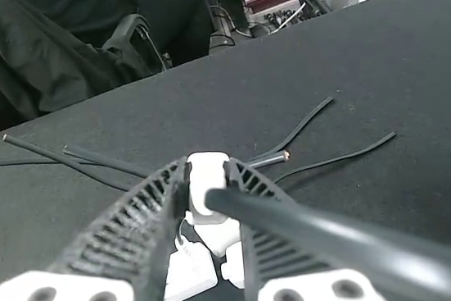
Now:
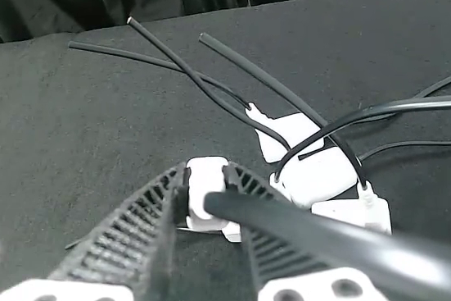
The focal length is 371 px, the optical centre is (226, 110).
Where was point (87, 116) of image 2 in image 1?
[6, 221]
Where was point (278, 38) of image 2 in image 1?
[177, 102]
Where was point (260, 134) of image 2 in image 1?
hidden
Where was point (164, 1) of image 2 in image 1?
[70, 86]
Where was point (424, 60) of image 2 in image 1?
[298, 94]
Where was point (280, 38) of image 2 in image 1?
[179, 100]
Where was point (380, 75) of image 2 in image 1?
[266, 116]
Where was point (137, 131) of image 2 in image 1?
[59, 223]
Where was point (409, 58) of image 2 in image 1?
[286, 95]
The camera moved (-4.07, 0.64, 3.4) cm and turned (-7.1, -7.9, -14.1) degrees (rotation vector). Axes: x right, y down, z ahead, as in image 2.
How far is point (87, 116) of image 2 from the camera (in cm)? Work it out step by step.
Match in image 1: (6, 221)
Lens distortion: small
With the camera's turn undone = (6, 221) rotated by (7.1, 7.9, 14.1) degrees = (61, 122)
Parallax in x = 61 − 87 = -26 px
Pixels from centre = 61 − 226 = -165 px
Depth = (focal length × move right − pixels from centre × move ahead) ÷ parallax = (371 × (-4.07) − (-165) × 3.4) ÷ (-26) = (-1509.97 − (-561)) ÷ (-26) = -948.97 ÷ (-26) = 36.5 cm
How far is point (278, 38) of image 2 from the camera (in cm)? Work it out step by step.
Match in image 1: (177, 102)
Lens distortion: small
With the camera's turn undone = (177, 102) rotated by (7.1, 7.9, 14.1) degrees = (237, 51)
Parallax in x = 237 − 278 = -41 px
Pixels from centre = 237 − 226 = 11 px
Depth = (focal length × move right − pixels from centre × move ahead) ÷ parallax = (371 × (-4.07) − 11 × 3.4) ÷ (-41) = (-1509.97 − 37.4) ÷ (-41) = -1547.37 ÷ (-41) = 37.7 cm
